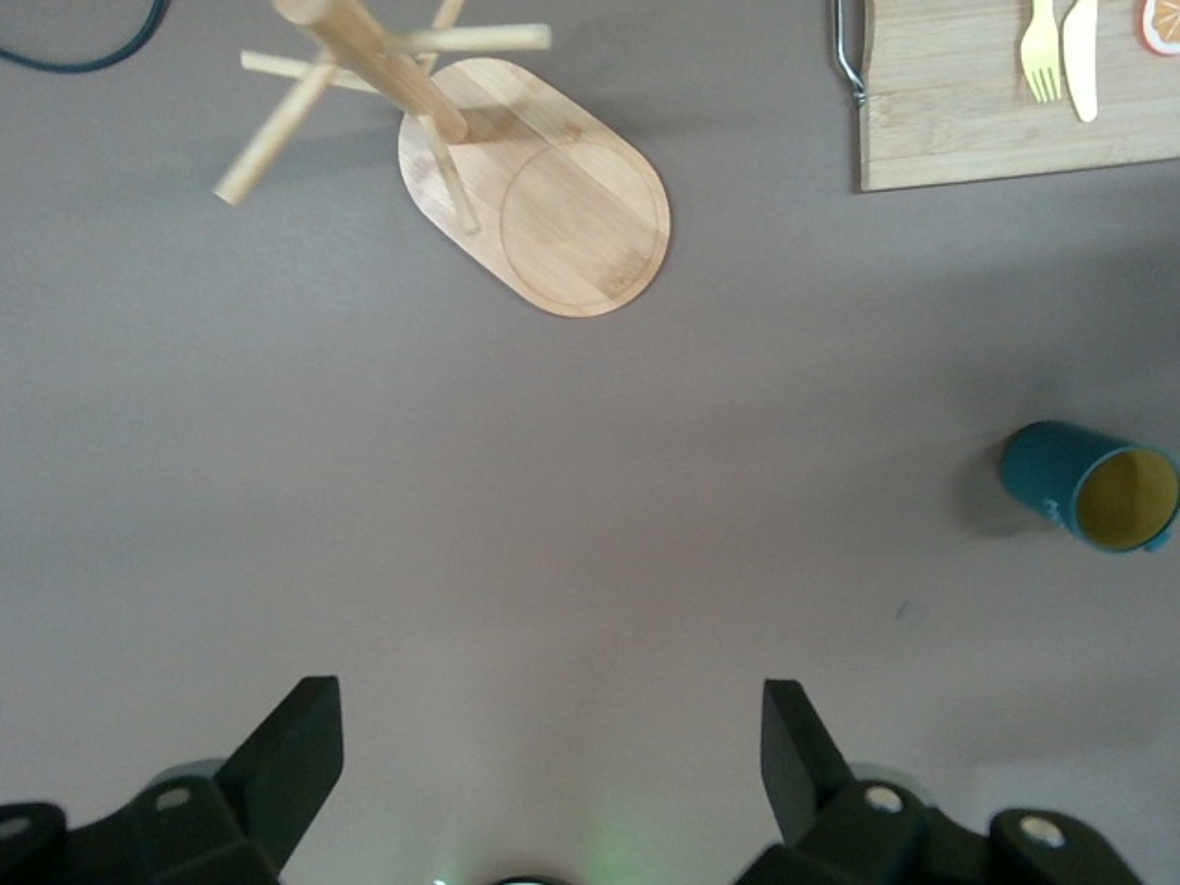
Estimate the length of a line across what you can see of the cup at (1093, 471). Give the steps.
True size ≈ 7.7 cm
Edges: (1075, 535), (1104, 436)
Size in pixels = sqrt((1104 - 1075)^2 + (535 - 436)^2) = 103 px
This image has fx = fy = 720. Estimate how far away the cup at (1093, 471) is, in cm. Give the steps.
Distance = focal length * true size / size in pixels = 720 * 7.7 / 103 = 53.8 cm
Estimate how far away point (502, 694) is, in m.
0.65
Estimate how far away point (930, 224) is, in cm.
55.4
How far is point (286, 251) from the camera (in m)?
0.55
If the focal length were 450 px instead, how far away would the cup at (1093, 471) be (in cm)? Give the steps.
Distance = focal length * true size / size in pixels = 450 * 7.7 / 103 = 33.6 cm
